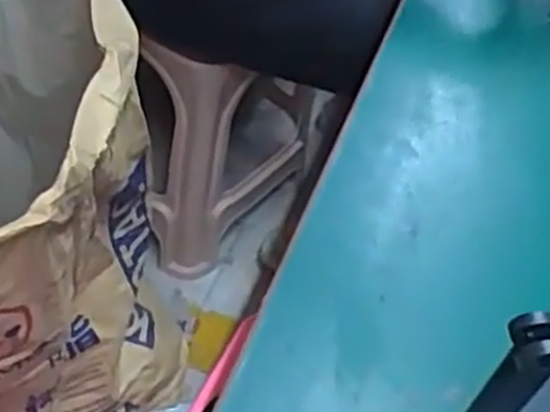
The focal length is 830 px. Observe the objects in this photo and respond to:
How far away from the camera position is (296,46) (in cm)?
103.5

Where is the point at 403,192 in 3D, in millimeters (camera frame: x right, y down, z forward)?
(86, -9, 579)

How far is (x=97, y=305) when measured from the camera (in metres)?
1.000

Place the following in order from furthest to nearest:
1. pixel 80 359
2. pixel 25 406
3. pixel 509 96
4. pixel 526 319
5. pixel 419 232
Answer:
pixel 80 359
pixel 25 406
pixel 509 96
pixel 419 232
pixel 526 319

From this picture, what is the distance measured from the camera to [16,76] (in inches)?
38.70

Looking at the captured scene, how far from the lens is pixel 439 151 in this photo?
0.620 m

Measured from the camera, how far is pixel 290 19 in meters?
0.994

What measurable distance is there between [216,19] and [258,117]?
1.970 ft

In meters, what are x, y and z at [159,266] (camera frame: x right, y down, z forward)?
(-0.193, 0.101, 1.376)

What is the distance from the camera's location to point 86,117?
713 millimetres

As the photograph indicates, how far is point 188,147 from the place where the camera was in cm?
120.1

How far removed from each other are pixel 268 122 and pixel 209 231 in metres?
0.366

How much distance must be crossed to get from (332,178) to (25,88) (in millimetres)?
556

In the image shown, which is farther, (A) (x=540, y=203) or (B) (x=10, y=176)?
(B) (x=10, y=176)

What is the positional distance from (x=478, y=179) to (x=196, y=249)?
781 millimetres

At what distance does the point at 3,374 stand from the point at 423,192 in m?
0.479

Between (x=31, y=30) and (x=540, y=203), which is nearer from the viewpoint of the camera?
(x=540, y=203)

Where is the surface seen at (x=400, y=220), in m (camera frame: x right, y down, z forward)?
(0.081, 0.010, 0.565)

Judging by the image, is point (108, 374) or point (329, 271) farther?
point (108, 374)

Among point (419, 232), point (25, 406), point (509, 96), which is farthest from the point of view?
point (25, 406)

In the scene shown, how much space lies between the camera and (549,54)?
2.346 ft

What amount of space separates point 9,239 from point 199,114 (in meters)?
0.563

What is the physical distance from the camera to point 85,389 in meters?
1.040
